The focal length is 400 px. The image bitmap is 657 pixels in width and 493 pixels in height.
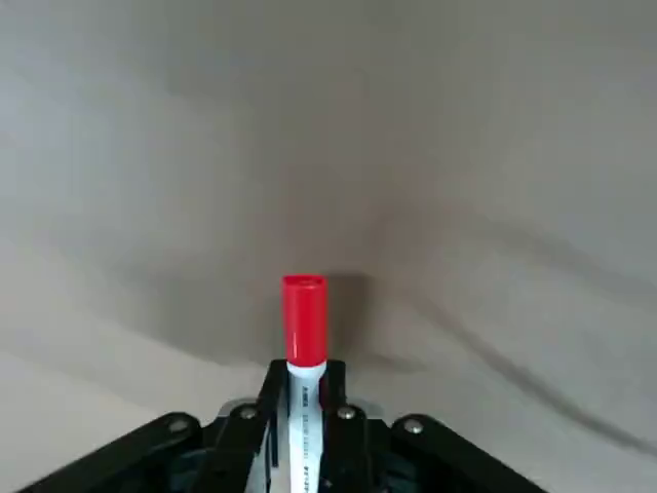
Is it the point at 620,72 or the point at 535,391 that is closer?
the point at 620,72

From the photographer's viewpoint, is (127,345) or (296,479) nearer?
(296,479)

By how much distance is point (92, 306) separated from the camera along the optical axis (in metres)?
0.16

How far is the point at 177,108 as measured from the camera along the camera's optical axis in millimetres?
145

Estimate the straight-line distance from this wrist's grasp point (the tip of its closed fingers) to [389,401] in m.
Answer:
0.04

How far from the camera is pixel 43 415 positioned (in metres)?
0.18

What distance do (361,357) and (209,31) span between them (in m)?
0.14

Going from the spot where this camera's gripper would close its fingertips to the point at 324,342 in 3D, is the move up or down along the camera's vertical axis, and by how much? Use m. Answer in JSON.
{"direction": "up", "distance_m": 0.019}

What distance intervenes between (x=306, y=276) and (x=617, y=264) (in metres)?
0.12

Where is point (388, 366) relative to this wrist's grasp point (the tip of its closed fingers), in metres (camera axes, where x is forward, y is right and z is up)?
(0.008, 0.032, 0.004)

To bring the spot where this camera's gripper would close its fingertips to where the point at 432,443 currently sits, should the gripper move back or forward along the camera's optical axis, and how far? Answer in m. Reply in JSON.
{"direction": "back", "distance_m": 0.061}

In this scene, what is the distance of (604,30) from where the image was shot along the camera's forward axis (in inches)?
5.20

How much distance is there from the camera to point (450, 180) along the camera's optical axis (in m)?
0.15

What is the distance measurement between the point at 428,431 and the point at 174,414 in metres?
0.07

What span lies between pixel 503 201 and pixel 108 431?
0.20 m

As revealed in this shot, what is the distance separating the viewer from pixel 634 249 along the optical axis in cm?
14.8

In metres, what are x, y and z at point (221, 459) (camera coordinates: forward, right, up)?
(0.082, -0.023, -0.043)

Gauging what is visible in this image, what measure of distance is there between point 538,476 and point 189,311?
0.544ft

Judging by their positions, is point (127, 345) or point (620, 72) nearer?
point (620, 72)

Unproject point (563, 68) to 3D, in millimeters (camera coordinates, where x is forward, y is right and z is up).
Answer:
(135, 80, 63)

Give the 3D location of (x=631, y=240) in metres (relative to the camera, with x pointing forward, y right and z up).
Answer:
(0.148, 0.113, 0.004)

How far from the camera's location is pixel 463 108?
0.14 meters

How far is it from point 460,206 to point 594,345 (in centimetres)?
7.9

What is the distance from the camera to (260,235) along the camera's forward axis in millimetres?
154

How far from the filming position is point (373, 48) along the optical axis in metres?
0.14
